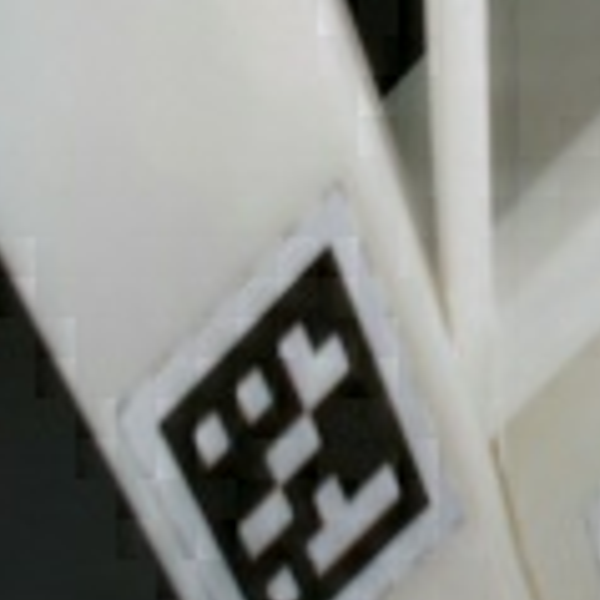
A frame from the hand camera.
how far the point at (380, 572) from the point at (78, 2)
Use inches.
1.7 in
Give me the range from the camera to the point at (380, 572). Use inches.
3.3 in
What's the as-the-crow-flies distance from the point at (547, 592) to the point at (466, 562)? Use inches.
0.4 in
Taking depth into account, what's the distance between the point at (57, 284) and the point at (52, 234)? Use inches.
0.1 in
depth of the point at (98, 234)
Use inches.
2.9 in
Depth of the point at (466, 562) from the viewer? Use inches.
3.3 in
